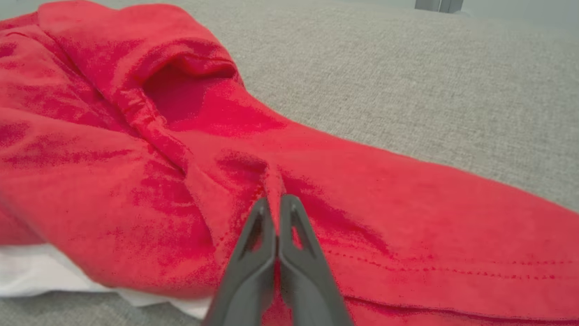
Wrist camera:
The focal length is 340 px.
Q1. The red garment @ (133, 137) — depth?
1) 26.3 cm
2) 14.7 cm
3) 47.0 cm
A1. 2

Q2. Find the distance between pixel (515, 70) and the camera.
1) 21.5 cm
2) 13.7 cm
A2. 1

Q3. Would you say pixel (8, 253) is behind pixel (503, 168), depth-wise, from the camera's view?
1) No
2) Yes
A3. 1

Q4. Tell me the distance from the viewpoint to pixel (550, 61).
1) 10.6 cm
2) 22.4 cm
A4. 2

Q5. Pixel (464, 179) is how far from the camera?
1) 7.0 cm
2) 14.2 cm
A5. 2

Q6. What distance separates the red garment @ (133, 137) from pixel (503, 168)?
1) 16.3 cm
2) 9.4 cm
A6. 1

